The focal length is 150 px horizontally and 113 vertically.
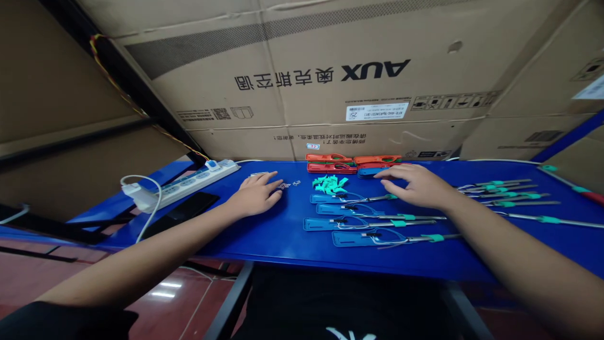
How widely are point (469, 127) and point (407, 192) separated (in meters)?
0.36

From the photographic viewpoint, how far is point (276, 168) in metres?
0.55

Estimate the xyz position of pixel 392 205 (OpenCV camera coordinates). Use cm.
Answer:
(21.0, 10.9, 34.8)

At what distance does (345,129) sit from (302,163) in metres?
0.21

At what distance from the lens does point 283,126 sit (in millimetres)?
463

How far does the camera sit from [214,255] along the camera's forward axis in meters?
0.30

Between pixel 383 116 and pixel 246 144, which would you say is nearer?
pixel 383 116

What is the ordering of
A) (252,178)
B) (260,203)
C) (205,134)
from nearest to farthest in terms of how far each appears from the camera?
1. (260,203)
2. (252,178)
3. (205,134)

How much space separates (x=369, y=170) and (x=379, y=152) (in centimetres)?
11.2

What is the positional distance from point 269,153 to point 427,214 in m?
0.51

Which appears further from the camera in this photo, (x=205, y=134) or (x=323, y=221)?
(x=205, y=134)

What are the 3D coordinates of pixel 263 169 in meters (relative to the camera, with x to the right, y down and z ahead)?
(-0.137, -0.002, 0.552)

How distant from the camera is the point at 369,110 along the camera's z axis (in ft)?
1.26

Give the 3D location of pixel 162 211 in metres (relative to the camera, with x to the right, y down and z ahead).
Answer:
(-0.358, 0.141, 0.409)

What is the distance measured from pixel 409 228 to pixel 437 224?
2.22 inches

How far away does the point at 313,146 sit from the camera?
50.5 cm

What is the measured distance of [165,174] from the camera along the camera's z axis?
0.63 m

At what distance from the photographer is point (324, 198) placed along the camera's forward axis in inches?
15.22

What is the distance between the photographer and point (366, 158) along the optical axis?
1.589 feet

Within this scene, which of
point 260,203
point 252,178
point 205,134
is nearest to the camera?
point 260,203

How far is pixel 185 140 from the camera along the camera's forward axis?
0.55m

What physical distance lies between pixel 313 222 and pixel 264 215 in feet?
0.39

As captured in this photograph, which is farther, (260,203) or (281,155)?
(281,155)
